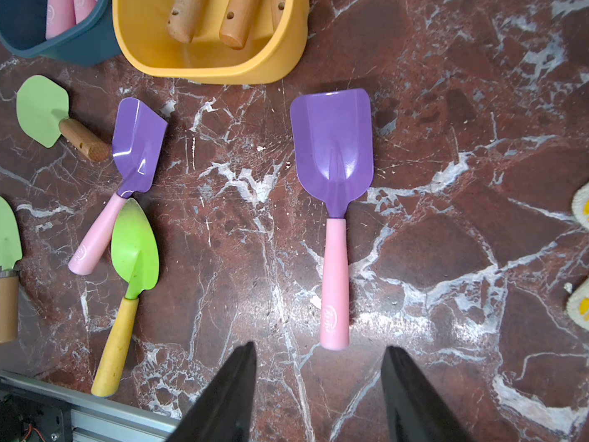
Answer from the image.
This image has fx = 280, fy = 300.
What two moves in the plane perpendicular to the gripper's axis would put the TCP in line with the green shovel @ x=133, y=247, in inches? Go 8.6 inches left and 4.2 inches down.
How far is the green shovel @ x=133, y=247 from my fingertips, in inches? About 12.5 inches from the green shovel @ x=133, y=247.
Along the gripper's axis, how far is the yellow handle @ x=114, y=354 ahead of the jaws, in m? 0.145 metres forward.
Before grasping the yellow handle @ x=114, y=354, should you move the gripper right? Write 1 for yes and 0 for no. 0
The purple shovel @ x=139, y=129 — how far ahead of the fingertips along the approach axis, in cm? It's 23.8 centimetres.
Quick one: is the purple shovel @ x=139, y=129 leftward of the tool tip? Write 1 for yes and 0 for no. 1
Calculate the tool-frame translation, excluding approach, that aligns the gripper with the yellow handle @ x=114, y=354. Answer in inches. Shift 9.1 inches left and 8.0 inches down.
